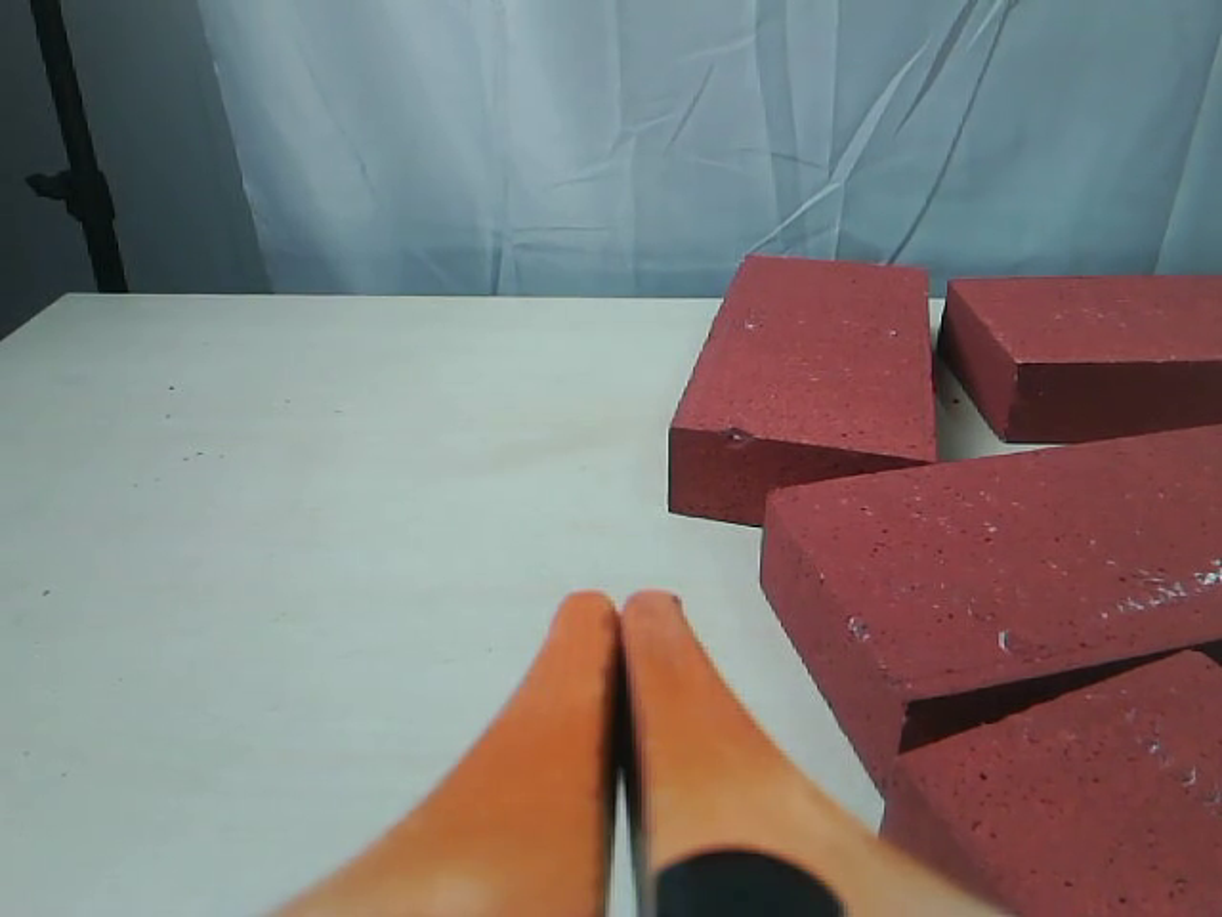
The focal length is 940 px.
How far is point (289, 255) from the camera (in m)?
0.733
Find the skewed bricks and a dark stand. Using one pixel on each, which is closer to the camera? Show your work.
Skewed bricks: pixel (810, 383), depth ≈ 47.5 cm
Dark stand: pixel (84, 193), depth ≈ 71.9 cm
Depths: 47.5 < 71.9
Answer: skewed bricks
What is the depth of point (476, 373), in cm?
59.2
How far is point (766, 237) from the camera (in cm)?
71.4
